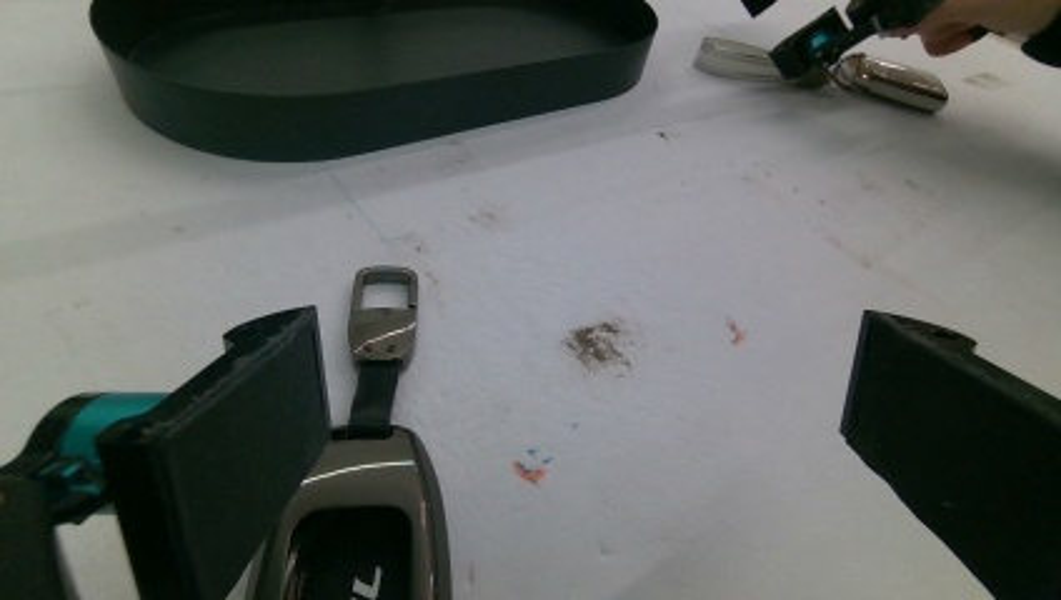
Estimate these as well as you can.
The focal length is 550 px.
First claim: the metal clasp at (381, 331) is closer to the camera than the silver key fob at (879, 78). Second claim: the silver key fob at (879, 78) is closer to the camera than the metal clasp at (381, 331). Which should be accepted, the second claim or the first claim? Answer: the first claim
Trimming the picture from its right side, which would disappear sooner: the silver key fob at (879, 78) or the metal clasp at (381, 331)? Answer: the silver key fob
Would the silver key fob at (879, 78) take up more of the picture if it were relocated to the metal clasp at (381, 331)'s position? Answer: yes
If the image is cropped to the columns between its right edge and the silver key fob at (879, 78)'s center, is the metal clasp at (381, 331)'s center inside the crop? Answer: no
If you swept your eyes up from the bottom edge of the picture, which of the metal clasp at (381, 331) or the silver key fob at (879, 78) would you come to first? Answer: the metal clasp
